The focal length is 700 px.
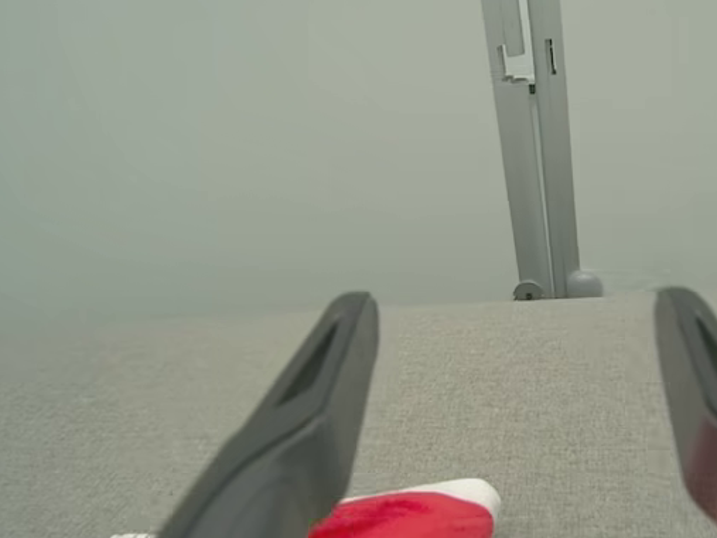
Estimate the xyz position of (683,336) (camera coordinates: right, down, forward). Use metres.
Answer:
(0.044, 0.009, 0.090)

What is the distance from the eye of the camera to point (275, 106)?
73.1cm

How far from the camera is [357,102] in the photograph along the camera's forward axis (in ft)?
2.306

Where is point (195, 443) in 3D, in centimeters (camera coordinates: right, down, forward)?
(-8.1, 8.9, 37.7)

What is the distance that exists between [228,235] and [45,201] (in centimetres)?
22.1

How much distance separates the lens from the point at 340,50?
0.689 metres

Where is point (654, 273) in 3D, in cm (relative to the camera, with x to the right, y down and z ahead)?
(29.8, 0.6, 66.9)

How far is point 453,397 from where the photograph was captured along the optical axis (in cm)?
36.5

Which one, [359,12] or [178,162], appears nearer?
[359,12]

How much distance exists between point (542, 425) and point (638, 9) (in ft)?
1.435

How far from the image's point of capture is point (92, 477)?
0.371 meters

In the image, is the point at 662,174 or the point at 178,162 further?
the point at 178,162

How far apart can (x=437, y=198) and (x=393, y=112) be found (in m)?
0.097

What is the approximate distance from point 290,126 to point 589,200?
12.29 inches

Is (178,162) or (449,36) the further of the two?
(178,162)

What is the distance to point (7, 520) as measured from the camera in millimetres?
358

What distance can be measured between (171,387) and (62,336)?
0.152m

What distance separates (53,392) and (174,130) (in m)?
0.382

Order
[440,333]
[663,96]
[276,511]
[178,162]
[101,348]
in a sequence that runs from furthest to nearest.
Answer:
[178,162]
[663,96]
[101,348]
[440,333]
[276,511]

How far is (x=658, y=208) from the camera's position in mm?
646

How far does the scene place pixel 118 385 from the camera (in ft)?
1.497

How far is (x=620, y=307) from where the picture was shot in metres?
0.414

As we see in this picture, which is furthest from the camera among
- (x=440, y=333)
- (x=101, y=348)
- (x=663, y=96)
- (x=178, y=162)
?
(x=178, y=162)
